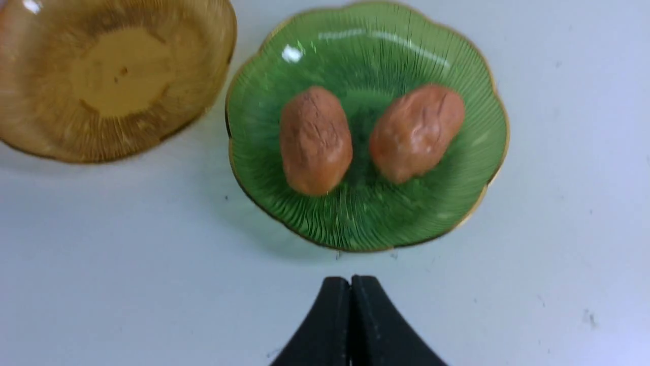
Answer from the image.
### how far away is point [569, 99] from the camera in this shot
41.7 centimetres.

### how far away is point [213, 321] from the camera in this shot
35.1 centimetres.

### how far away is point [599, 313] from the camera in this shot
36.0 centimetres.

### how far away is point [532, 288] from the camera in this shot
36.7 centimetres.

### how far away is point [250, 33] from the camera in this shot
42.5 centimetres.

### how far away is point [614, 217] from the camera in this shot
38.3 centimetres.

